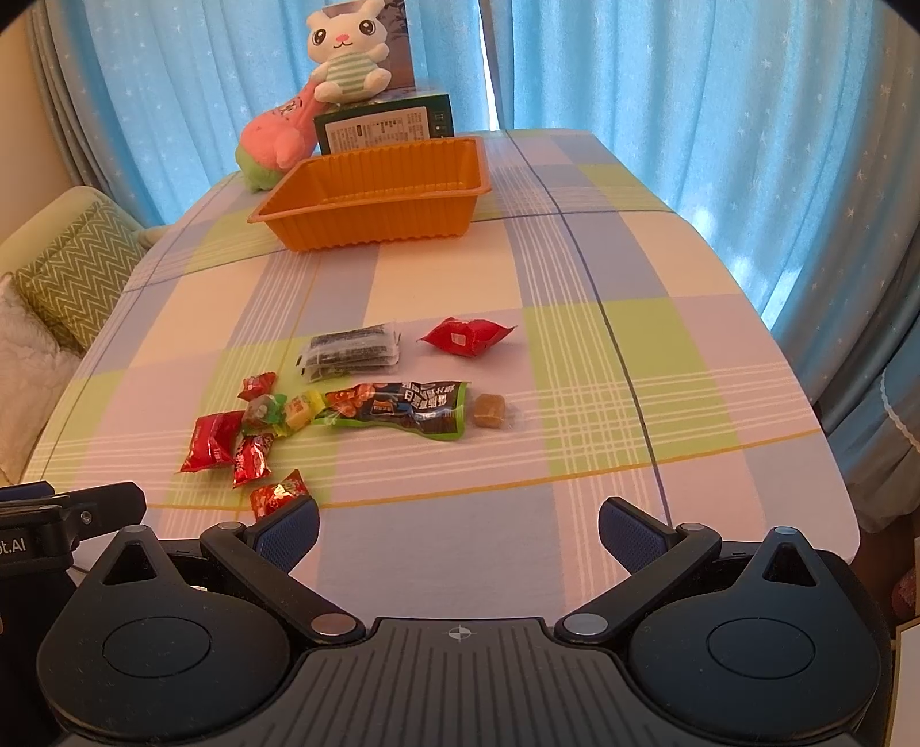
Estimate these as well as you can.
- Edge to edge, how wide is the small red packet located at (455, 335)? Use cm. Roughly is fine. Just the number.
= 3
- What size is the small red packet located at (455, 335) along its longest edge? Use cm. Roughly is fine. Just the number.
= 6
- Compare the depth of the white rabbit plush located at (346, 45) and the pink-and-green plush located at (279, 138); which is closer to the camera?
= white rabbit plush
